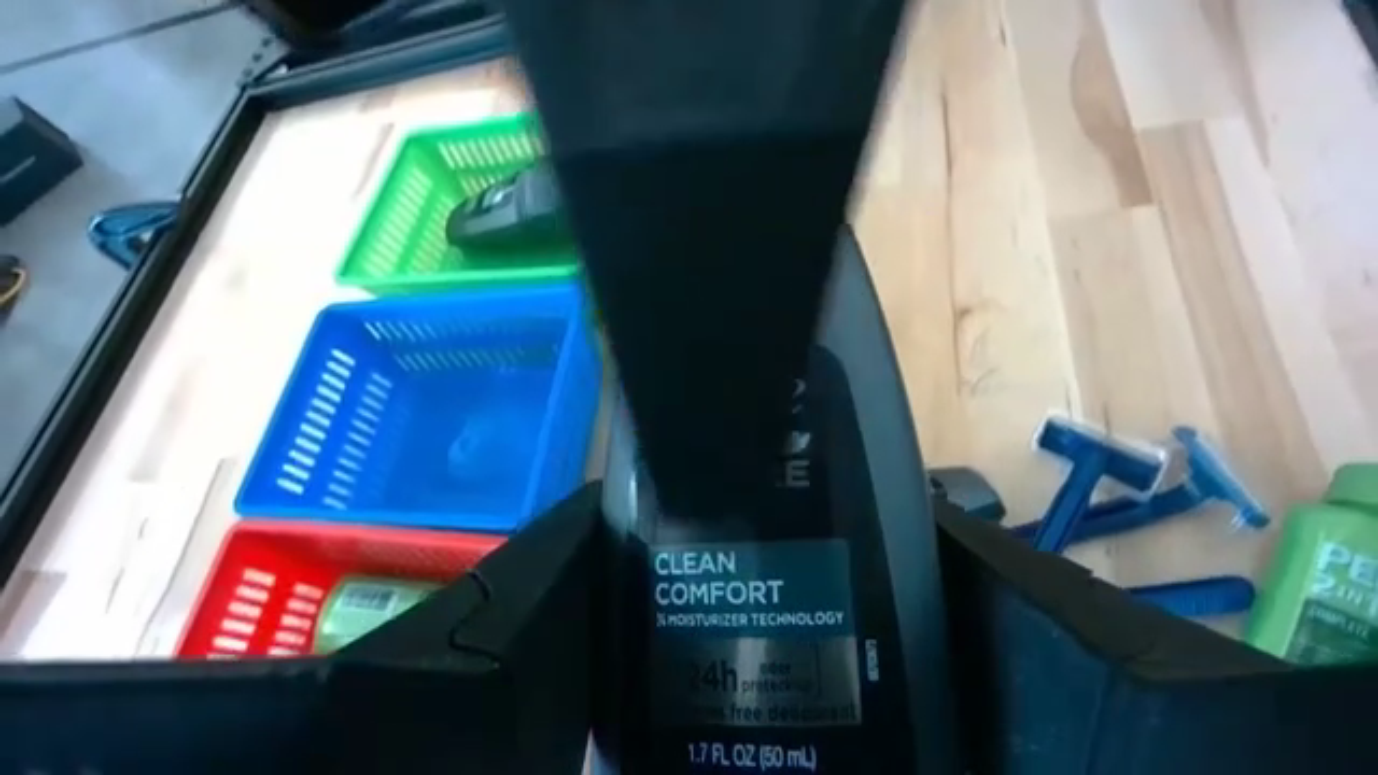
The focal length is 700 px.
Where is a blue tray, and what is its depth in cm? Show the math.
Location: (427, 431)
Edges: (278, 406), (597, 406)
Apparent size = 597 − 278 = 319 px
Physical size ≈ 15.3 cm
Distance = focal length × physical size / apparent size = 700 × 15.3 / 319 = 33.6 cm
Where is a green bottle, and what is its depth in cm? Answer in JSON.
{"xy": [1314, 623], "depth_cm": 20.0}
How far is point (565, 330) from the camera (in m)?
0.333
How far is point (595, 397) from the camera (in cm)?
34.0
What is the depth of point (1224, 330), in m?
0.273
